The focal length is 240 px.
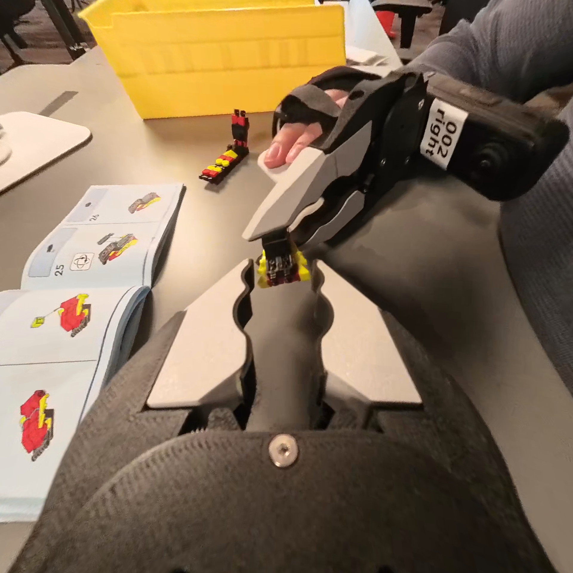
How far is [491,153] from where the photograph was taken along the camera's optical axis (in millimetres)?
147

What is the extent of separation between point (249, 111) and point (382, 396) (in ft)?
1.336

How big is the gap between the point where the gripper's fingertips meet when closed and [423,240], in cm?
14.4

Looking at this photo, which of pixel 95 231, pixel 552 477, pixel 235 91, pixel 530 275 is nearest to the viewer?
pixel 552 477

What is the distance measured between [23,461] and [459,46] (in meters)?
0.497

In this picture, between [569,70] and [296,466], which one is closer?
[296,466]

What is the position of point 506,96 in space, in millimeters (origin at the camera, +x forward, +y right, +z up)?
(269, 246, 213)

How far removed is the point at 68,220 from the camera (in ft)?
0.754

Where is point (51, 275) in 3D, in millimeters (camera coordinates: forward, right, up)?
(193, -189, 9)

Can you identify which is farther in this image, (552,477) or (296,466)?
(552,477)

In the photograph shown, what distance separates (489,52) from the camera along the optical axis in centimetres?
25.4

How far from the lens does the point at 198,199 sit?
0.250m

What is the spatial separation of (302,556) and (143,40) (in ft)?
1.391

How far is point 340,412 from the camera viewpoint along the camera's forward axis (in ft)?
0.198

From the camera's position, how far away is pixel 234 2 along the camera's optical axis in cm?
38.5

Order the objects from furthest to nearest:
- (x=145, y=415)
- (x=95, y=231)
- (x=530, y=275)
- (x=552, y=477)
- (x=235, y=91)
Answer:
1. (x=235, y=91)
2. (x=95, y=231)
3. (x=530, y=275)
4. (x=552, y=477)
5. (x=145, y=415)

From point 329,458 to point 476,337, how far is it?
0.175 metres

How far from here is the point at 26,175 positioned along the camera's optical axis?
269 mm

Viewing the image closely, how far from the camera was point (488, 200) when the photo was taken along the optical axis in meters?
0.246

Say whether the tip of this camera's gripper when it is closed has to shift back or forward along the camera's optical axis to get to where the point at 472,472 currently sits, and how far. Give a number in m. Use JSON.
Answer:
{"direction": "back", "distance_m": 0.102}

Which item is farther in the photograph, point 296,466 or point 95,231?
point 95,231

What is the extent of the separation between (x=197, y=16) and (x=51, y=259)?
11.38 inches

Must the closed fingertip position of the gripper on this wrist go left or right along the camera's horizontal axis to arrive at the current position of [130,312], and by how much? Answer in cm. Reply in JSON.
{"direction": "left", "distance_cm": 10.9}

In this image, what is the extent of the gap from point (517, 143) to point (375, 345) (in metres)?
0.148

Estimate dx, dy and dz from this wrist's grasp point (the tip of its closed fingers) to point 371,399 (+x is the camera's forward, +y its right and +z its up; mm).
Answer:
(-88, 22, -45)

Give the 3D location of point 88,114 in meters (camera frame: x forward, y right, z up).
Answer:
(0.354, -0.291, 0.253)

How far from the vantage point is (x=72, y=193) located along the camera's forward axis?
0.257m
